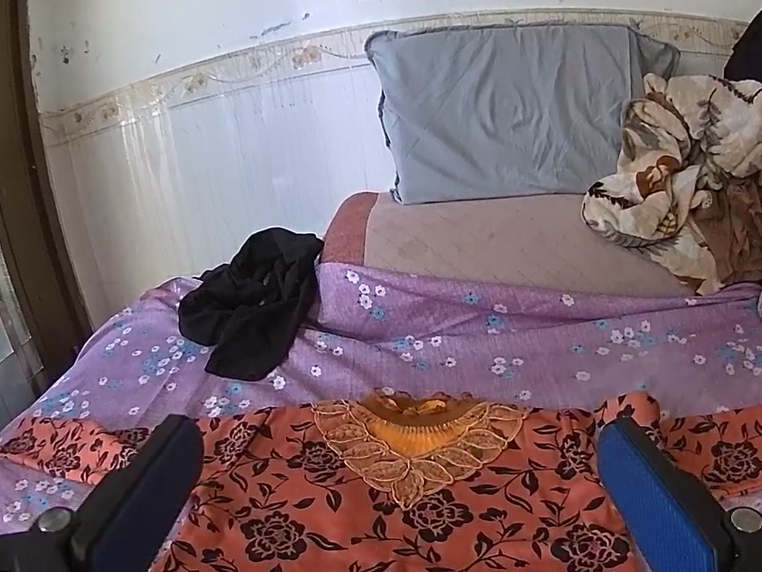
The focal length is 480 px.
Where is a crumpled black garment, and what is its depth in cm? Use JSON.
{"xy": [253, 305], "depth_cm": 89.0}
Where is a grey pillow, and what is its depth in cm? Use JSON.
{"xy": [505, 104], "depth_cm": 88.9}
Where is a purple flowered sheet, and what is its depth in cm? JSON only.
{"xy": [543, 328], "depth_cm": 77.6}
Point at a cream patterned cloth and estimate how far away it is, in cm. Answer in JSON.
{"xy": [690, 174], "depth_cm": 75.1}
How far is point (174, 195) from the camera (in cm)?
116.3
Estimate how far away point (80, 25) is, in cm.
99.0
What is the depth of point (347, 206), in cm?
102.1
